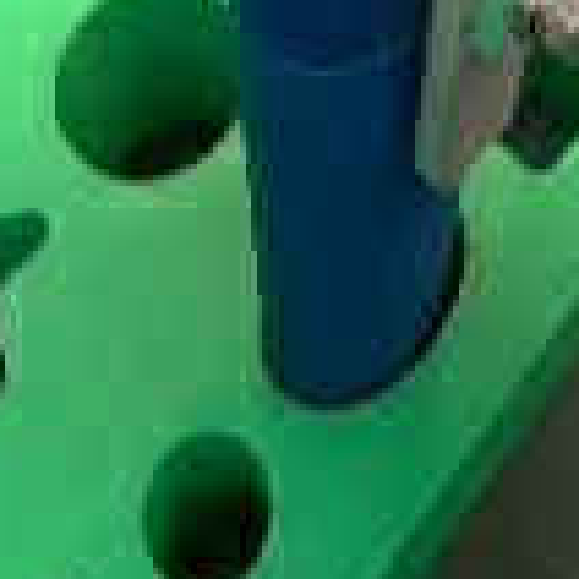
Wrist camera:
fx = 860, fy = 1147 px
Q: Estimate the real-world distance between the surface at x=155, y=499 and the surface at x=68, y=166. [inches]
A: roughly 2.7 inches
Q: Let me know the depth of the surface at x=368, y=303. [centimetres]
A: The surface at x=368, y=303 sits about 16.5 centimetres away.
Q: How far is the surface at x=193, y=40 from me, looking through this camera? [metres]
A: 0.254 metres, roughly.
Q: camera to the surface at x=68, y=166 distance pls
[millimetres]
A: The surface at x=68, y=166 sits about 216 millimetres away.
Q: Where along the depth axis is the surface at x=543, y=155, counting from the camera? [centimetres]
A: The depth is 26.7 centimetres.
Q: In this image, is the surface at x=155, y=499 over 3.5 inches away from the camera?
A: Yes.
